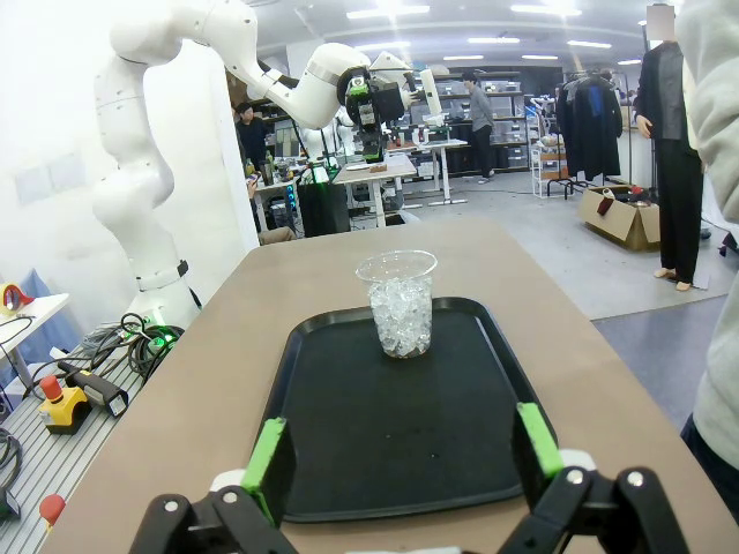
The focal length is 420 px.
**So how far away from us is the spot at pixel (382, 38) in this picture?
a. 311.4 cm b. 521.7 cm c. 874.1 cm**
b

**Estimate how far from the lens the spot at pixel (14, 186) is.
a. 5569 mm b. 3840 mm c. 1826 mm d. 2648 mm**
c

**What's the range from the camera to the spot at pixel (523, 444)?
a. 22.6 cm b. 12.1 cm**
b

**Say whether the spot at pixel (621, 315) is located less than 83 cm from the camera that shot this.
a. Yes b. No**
b

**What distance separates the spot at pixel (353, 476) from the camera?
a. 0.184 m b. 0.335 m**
b

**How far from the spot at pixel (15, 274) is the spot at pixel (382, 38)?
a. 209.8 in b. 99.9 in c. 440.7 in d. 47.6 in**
a

